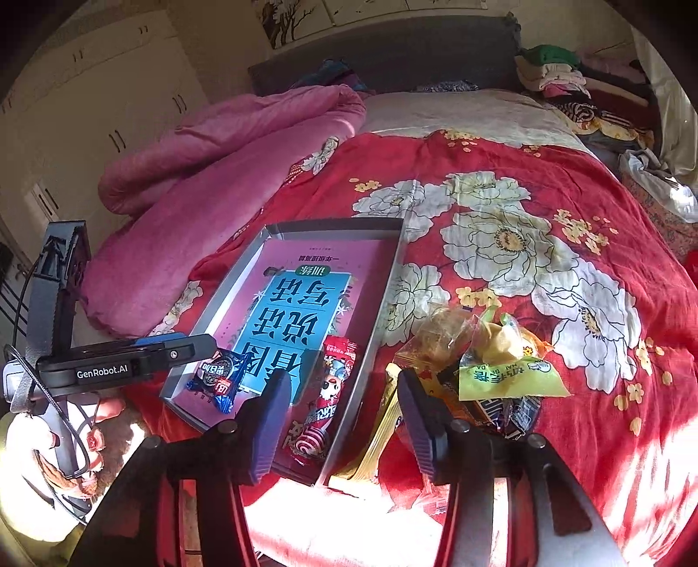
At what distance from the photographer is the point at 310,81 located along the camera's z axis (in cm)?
146.3

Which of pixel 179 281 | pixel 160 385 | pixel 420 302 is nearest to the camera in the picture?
pixel 420 302

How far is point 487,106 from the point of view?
0.758 meters

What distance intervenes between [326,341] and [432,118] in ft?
2.968

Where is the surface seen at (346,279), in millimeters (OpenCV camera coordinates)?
(0, -30, 314)

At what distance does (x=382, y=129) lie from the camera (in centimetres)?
73.5

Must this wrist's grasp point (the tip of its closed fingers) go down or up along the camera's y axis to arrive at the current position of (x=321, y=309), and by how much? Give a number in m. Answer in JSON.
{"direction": "up", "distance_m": 0.032}

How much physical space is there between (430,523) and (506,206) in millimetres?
382

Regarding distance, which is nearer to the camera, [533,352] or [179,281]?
[533,352]

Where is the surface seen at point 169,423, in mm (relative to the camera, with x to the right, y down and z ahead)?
(-221, 148, 258)

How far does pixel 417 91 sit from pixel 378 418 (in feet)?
5.957

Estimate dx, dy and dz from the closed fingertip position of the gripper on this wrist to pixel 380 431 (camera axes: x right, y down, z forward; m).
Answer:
(0.023, 0.053, 0.044)

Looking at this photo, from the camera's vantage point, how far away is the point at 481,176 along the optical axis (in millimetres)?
382

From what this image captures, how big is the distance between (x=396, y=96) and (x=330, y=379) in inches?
65.68

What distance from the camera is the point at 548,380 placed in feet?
0.425

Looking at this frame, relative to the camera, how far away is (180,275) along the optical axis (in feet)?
1.332

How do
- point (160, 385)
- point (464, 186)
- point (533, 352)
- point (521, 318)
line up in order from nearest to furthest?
point (533, 352), point (521, 318), point (160, 385), point (464, 186)

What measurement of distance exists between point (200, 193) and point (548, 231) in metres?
0.643

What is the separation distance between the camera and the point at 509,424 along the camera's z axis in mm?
141

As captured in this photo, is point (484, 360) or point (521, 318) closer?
point (484, 360)

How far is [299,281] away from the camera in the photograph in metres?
0.337

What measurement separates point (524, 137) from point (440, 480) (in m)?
0.824

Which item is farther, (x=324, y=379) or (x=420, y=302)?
(x=420, y=302)

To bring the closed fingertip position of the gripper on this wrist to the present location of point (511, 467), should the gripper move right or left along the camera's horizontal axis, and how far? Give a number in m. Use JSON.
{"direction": "right", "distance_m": 0.051}

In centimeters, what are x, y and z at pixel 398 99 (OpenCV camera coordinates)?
(28.8, -112.5, 112.7)

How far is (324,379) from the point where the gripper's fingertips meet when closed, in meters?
0.088

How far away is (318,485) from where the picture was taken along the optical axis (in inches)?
6.22
